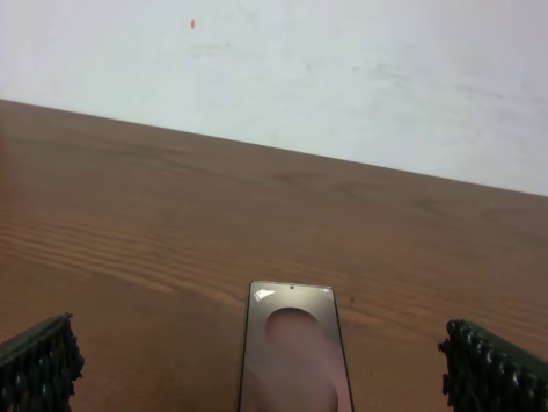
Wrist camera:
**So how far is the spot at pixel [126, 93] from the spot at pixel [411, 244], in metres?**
0.491 metres

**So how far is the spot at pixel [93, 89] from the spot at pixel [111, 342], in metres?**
0.480 metres

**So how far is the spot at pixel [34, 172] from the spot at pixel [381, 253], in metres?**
0.421 metres

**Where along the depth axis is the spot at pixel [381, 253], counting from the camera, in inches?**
16.2 inches

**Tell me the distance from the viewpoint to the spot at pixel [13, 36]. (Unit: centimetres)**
58.0 centimetres

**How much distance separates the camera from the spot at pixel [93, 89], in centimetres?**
61.2 centimetres

